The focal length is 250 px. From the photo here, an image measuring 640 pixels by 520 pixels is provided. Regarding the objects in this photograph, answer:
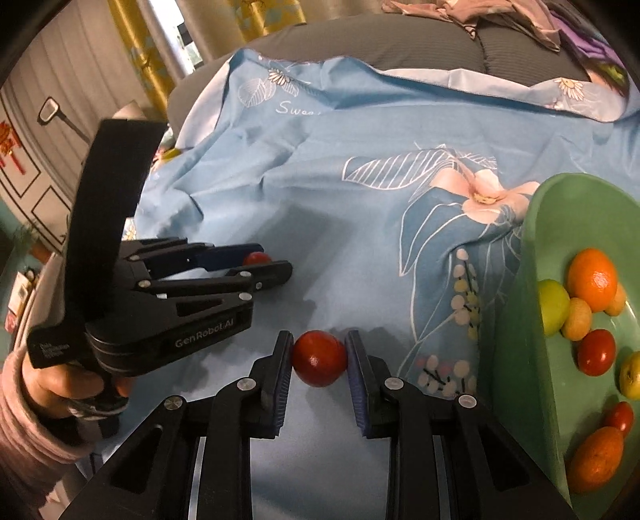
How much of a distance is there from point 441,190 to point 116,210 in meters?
0.18

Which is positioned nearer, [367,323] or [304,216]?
[367,323]

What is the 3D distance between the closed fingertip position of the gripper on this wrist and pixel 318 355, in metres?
0.02

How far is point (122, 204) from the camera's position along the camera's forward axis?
65mm

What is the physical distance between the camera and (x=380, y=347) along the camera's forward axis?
14.0 cm

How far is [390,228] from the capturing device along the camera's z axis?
184 millimetres

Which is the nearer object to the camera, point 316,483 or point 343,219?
point 316,483

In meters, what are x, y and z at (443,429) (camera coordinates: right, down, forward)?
(0.041, 0.051, 0.062)

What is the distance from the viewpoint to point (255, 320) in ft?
0.57

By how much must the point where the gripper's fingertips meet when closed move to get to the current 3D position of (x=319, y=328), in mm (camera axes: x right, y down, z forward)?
(0, -1, 30)

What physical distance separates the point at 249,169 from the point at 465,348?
0.27m

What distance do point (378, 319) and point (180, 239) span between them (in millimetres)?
158

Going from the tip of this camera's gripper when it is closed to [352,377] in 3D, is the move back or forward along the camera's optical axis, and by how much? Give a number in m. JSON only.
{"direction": "back", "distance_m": 0.035}

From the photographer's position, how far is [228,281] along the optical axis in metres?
0.13

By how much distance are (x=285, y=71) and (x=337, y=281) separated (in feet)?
1.30

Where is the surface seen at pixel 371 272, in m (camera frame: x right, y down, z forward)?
(0.037, -0.001, 0.171)

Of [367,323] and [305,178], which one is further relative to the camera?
[305,178]

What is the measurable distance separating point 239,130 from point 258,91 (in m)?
0.11

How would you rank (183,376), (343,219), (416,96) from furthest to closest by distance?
(416,96)
(343,219)
(183,376)

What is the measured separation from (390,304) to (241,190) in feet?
0.62

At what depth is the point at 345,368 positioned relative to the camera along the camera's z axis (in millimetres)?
108

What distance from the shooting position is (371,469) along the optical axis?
0.10 m

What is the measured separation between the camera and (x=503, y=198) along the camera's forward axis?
14.3cm

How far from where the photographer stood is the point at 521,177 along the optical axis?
171mm

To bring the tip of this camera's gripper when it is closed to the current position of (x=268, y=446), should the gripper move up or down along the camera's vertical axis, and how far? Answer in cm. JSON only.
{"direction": "down", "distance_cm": 6.5}

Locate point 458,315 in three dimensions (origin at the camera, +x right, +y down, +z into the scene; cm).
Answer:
(6.8, 2.0, 10.5)

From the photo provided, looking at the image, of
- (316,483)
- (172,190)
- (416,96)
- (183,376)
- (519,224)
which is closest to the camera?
(316,483)
